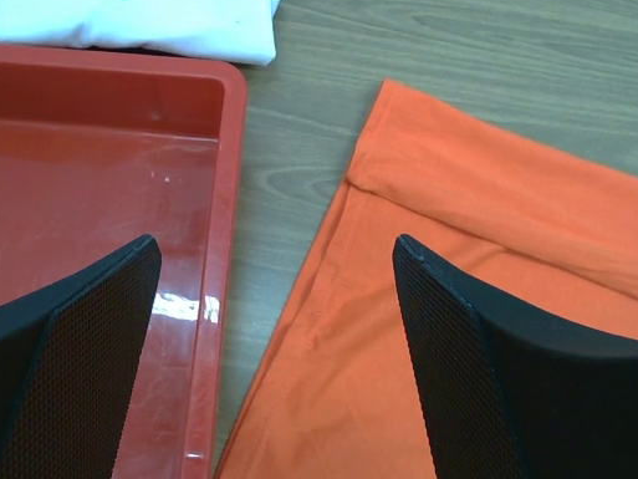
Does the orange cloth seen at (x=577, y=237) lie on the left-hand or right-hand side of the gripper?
right
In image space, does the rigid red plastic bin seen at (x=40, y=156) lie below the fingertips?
no
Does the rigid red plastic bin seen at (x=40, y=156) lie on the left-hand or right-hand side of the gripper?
left
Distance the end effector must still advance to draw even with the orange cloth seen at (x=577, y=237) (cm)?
11.7
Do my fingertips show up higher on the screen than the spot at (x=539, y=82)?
no
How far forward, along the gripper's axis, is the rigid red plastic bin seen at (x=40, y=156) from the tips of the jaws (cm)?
15.8
